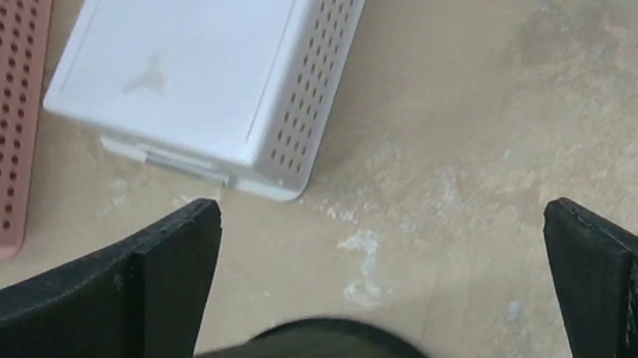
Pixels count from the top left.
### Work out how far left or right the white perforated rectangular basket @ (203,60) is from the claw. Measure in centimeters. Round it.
Best guess: 13 centimeters left.

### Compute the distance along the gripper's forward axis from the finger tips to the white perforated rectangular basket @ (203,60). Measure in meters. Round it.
Around 0.22 meters to go.

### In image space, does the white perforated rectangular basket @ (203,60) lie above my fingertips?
Yes.

